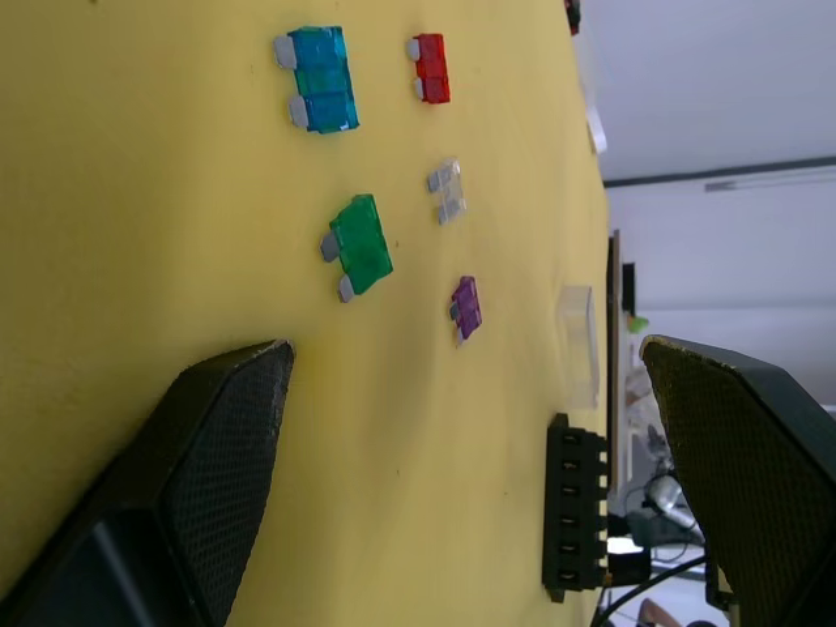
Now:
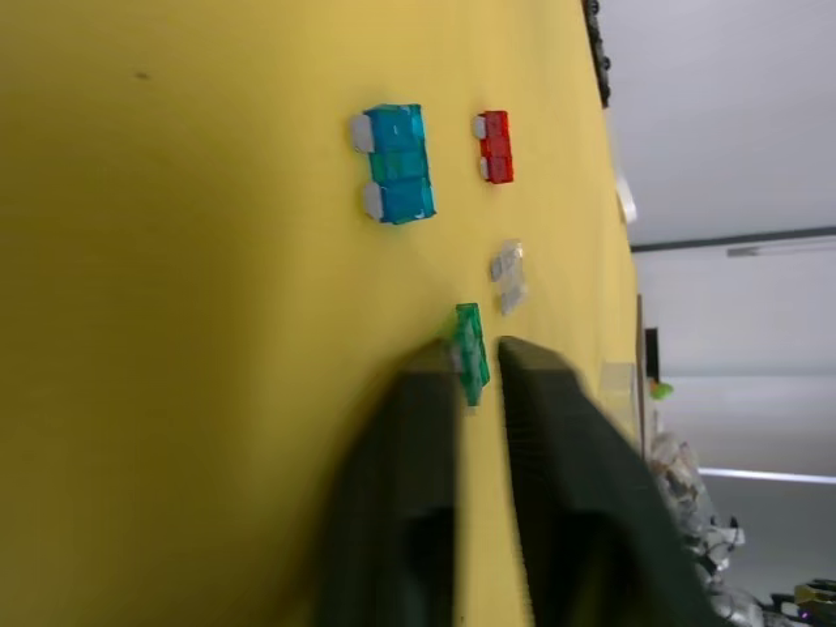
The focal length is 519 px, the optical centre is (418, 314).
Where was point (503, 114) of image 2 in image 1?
[439, 37]
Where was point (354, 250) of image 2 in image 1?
[283, 153]
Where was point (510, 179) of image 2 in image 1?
[446, 99]
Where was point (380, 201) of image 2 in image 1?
[306, 112]
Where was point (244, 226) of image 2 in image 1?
[181, 125]
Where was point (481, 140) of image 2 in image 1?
[415, 61]
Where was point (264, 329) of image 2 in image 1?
[202, 209]
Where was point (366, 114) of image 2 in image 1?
[289, 35]
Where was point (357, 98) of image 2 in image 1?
[282, 21]
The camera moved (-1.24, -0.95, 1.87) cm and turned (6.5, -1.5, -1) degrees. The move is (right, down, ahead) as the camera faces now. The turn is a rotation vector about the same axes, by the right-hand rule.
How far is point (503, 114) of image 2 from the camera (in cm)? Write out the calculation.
In image 1: (439, 37)
Lens distortion: small
Without the rotation = (439, 37) rotated by (-6.5, 1.5, 1) degrees = (455, 109)
Disparity in x = 455 − 503 = -48 px
Pixels from centre = 455 − 418 = 37 px
Depth = (focal length × move right − pixels from centre × move ahead) ÷ disparity = (519 × (-1.24) − 37 × 1.87) ÷ (-48) = (-643.56 − 69.19) ÷ (-48) = -712.75 ÷ (-48) = 14.8 cm
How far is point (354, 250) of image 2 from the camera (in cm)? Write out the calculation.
In image 1: (283, 153)
Lens distortion: small
Without the rotation = (283, 153) rotated by (-6.5, 1.5, 1) degrees = (303, 214)
Disparity in x = 303 − 354 = -51 px
Pixels from centre = 303 − 418 = -115 px
Depth = (focal length × move right − pixels from centre × move ahead) ÷ disparity = (519 × (-1.24) − (-115) × 1.87) ÷ (-51) = (-643.56 − (-215.05)) ÷ (-51) = -428.51 ÷ (-51) = 8.4 cm
